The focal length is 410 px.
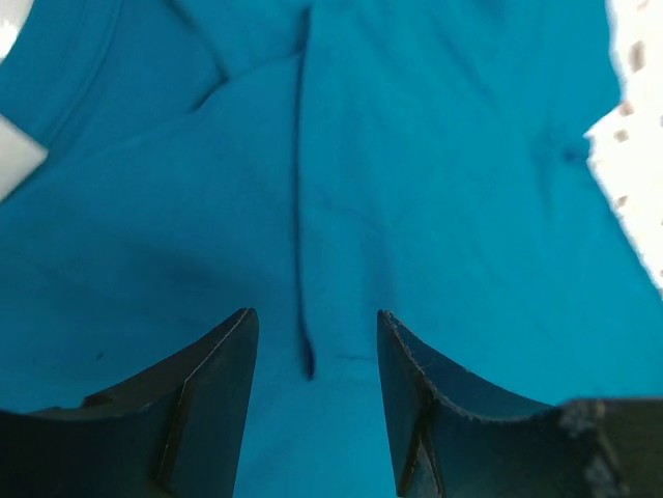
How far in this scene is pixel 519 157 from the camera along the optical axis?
254mm

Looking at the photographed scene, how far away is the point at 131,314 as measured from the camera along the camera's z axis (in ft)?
0.53

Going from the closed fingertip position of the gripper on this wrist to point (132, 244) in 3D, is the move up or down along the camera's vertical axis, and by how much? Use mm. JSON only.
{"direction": "up", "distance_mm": 28}

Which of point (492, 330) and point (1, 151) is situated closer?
point (1, 151)

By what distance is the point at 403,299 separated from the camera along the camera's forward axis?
8.93 inches

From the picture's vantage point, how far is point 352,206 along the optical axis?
20.2 centimetres

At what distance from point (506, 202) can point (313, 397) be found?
6.55 inches

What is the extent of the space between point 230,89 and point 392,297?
131mm

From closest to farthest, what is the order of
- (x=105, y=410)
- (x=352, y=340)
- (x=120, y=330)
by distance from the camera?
(x=105, y=410) < (x=120, y=330) < (x=352, y=340)

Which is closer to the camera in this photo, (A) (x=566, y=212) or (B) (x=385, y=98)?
(B) (x=385, y=98)

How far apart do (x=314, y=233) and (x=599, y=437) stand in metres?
0.17

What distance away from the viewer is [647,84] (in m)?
0.32

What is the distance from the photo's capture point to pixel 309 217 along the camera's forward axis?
191mm

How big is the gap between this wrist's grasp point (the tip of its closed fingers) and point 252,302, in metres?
0.05

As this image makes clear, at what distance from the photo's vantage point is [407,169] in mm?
214

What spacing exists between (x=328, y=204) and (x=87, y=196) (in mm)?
100

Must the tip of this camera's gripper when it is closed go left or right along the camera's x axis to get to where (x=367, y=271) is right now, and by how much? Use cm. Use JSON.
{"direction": "right", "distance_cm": 2.3}

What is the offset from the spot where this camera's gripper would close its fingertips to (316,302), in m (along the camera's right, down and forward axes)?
(-0.003, 0.000, 0.052)

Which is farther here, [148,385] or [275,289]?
[275,289]

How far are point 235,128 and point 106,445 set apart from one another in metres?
0.14

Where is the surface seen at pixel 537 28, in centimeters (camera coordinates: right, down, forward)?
(12.2, -13.7, 24.4)

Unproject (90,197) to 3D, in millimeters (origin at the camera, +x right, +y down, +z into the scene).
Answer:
(-90, -20, 146)

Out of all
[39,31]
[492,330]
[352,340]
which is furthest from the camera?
[492,330]

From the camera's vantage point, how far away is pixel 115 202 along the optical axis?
149 mm

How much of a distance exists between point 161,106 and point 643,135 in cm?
36.3

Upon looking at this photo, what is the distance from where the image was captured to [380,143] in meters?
0.20

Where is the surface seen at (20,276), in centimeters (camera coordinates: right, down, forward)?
(-11.2, 0.8, 14.1)
